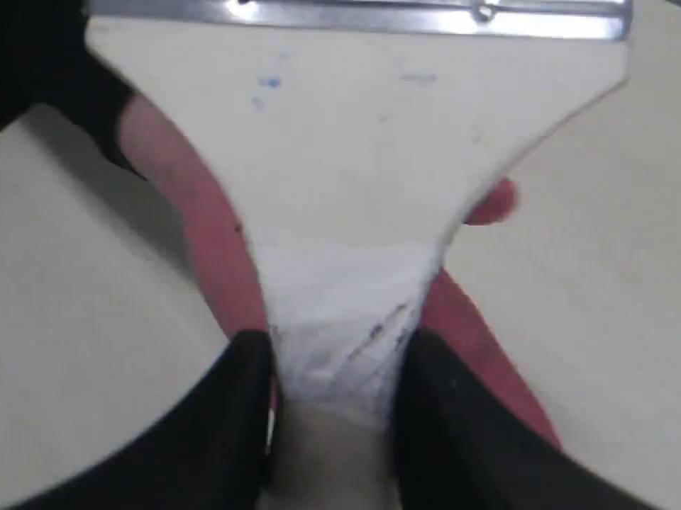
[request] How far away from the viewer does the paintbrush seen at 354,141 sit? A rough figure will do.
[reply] 9 cm
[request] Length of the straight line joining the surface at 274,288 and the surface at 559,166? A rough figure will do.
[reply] 35 cm
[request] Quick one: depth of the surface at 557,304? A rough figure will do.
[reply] 37 cm
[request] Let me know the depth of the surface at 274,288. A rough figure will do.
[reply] 10 cm
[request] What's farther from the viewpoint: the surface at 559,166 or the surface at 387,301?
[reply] the surface at 559,166
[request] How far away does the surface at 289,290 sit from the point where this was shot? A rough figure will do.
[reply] 10 cm
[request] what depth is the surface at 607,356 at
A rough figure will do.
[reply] 35 cm
